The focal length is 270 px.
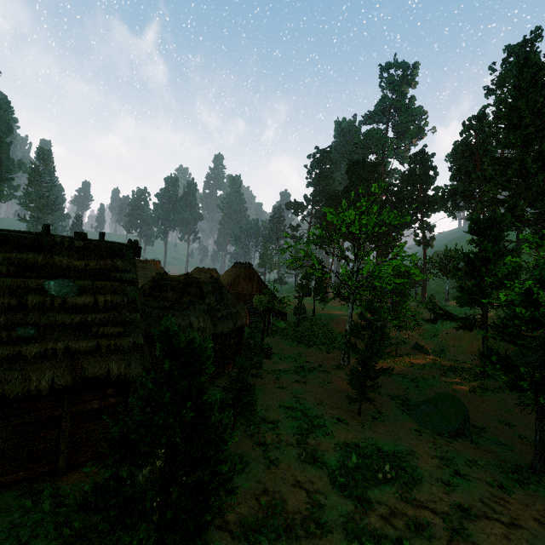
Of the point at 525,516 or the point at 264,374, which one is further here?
the point at 264,374

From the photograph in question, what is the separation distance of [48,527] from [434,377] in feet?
69.0

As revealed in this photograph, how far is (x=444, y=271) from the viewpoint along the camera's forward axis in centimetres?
4588

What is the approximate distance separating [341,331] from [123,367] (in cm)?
2836

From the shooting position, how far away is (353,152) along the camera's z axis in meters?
73.4

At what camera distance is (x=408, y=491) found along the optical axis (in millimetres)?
9883

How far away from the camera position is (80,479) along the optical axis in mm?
8797

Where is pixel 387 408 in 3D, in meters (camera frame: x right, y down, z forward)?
(6.87, 8.15, 16.34)

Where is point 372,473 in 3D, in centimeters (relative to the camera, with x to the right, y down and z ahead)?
(390, 784, 1061)

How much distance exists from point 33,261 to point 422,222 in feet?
187

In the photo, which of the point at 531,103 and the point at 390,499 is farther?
the point at 531,103

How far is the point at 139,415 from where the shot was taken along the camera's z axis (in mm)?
5062

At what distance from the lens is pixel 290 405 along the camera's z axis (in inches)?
612

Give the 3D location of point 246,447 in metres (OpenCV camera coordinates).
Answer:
(-1.10, 7.44, 11.59)

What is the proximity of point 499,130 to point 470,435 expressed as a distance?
44.3 m

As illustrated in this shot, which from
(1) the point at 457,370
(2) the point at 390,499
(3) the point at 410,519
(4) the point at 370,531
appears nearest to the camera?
(4) the point at 370,531

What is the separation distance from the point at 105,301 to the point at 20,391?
148 inches

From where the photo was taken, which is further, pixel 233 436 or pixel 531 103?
pixel 531 103

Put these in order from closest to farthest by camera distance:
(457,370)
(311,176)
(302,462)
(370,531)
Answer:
1. (370,531)
2. (302,462)
3. (457,370)
4. (311,176)

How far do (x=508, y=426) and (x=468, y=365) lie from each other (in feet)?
39.7

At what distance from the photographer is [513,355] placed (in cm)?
2472

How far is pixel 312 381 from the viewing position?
1975 centimetres

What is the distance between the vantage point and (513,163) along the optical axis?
1435 inches
